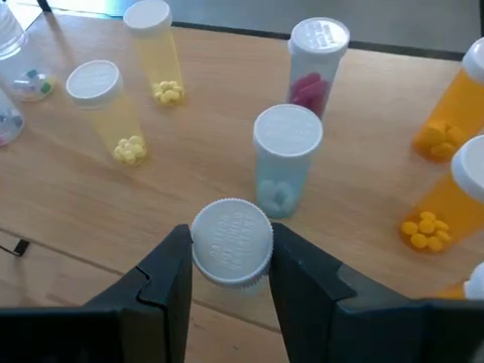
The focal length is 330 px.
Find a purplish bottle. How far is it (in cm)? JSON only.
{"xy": [314, 67], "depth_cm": 15.8}
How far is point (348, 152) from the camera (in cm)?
19.1
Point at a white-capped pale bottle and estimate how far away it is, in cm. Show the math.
Position in the image: (231, 247)
Edge pixels: (231, 198), (231, 286)
Apparent span = 286 − 198 = 88 px
Real span ≈ 2.7 cm
Distance = focal length × real span / apparent span = 330 × 2.7 / 88 = 10.1 cm
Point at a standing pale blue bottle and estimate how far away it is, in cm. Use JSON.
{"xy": [284, 159], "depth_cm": 12.4}
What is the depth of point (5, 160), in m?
0.22
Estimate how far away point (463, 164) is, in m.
0.11
